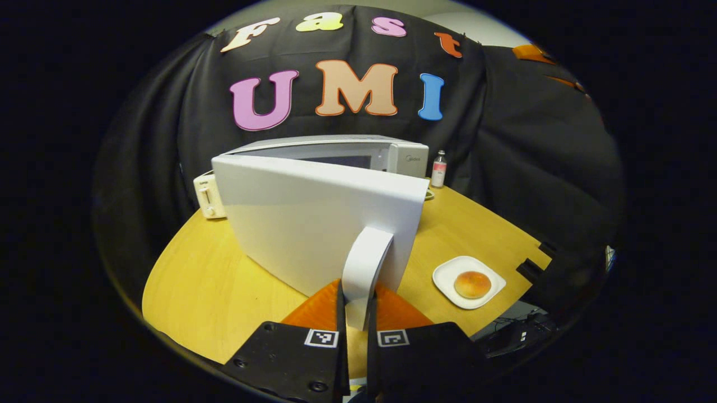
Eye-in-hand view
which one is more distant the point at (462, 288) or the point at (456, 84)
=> point at (456, 84)
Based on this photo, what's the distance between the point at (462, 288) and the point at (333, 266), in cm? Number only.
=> 24.8
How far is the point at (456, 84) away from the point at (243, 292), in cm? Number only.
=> 120.3
